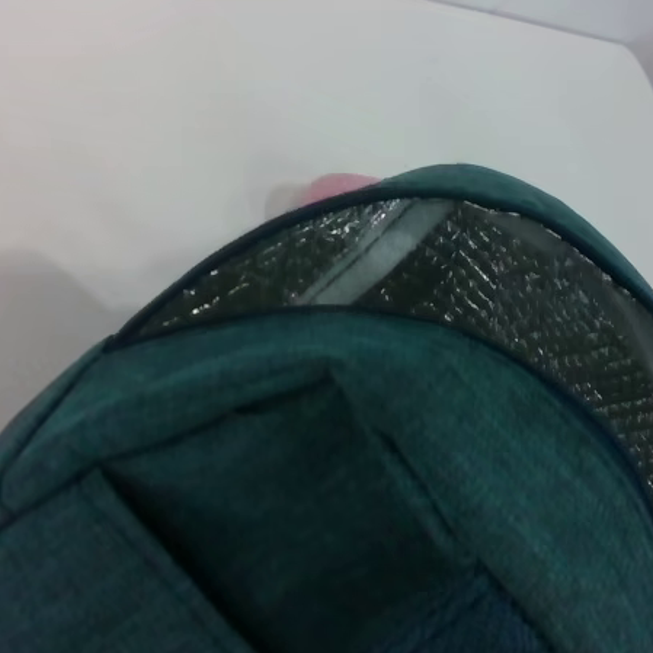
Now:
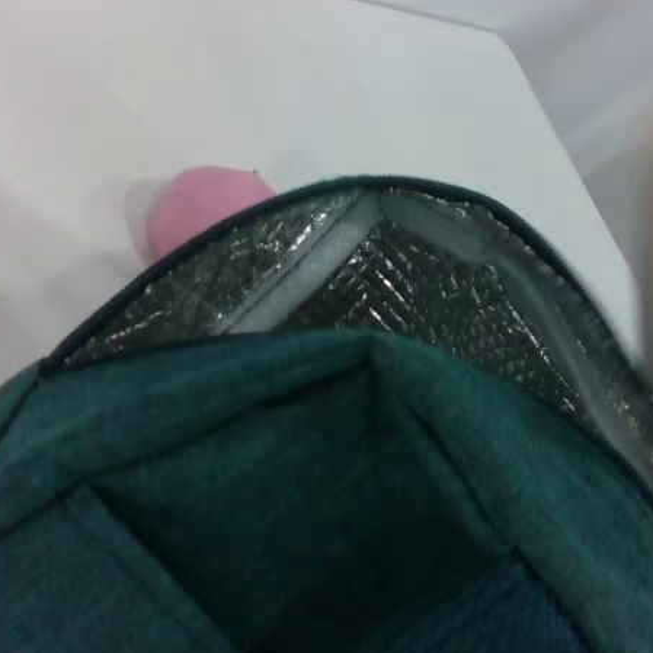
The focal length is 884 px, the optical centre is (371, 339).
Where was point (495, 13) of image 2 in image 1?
[623, 25]
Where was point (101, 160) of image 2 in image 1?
[247, 164]
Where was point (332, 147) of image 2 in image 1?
[456, 155]
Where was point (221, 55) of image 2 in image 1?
[357, 67]
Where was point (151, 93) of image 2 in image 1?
[294, 103]
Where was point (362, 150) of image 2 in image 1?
[485, 159]
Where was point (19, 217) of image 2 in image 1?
[177, 214]
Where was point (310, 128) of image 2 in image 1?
[437, 137]
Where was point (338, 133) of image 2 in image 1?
[463, 141]
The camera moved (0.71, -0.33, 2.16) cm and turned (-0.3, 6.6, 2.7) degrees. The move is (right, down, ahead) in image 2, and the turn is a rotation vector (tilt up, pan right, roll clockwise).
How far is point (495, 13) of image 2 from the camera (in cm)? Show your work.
In image 1: (623, 25)
Lens distortion: small
Corrected for the turn = (623, 25) rotated by (0.3, -6.6, -2.7) degrees = (502, 19)
Parallax in x = 502 - 495 = 7 px, too small to triangulate
Depth: about 74.5 cm
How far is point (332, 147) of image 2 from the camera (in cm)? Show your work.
In image 1: (456, 155)
Lens distortion: small
Corrected for the turn = (456, 155) rotated by (0.3, -6.6, -2.7) degrees = (345, 149)
Parallax in x = 345 - 332 = 13 px
Pixels from centre = 345 - 371 = -26 px
Depth = (focal length * move right - pixels from centre * move ahead) / parallax = (884 * 0.71 - (-26) * 2.16) / 13 = (627.64 - (-56.16)) / 13 = 683.8 / 13 = 52.6 cm
